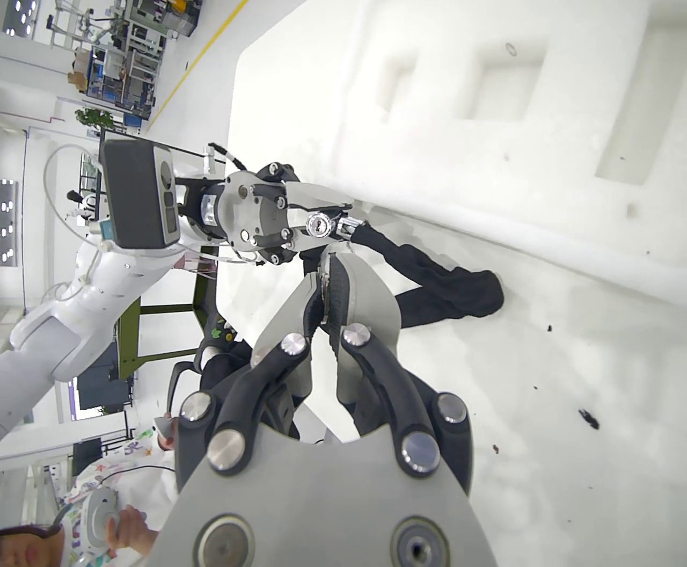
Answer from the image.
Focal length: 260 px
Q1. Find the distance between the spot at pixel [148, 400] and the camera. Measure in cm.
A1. The depth is 443.1 cm.

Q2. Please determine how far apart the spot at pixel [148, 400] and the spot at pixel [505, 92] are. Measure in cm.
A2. ~594.8 cm

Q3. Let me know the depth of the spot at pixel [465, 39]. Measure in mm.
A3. Somewhere near 175 mm.

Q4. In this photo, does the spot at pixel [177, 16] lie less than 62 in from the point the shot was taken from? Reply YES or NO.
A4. NO

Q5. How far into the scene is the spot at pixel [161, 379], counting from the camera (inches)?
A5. Estimated at 146.8 in.

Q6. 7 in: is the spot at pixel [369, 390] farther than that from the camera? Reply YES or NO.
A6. NO

